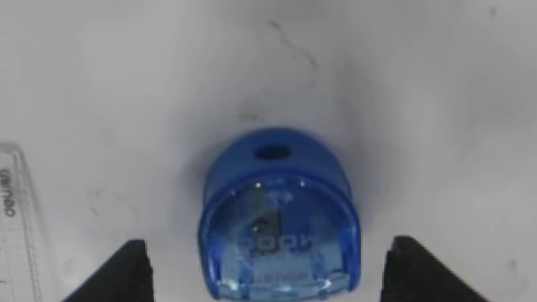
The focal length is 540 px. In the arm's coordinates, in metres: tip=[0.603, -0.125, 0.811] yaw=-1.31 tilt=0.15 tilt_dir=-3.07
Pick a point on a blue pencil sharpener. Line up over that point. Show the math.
Blue pencil sharpener: at (280, 217)
Where the gripper would land: (264, 254)
Gap right in the picture ≈ 0.003 m
Gap up in the picture ≈ 0.012 m
Picture right, in the arm's axes = (cos(yaw), sin(yaw)) = (cos(-1.31), sin(-1.31)) = (0.258, -0.966)
Picture up, in the arm's axes = (-sin(yaw), cos(yaw)) = (0.966, 0.258)
Move = gap right · picture right + gap up · picture up = 0.003 · (0.258, -0.966) + 0.012 · (0.966, 0.258) = (0.012, 0.000) m
Target = tip + move = (0.603, -0.125) + (0.012, 0.000) = (0.615, -0.125) m
Length of the move = √(0.012² + 0.000²) = 0.012 m
Already lined up (within 0.02 m)? 0.012 < 0.02, so yes
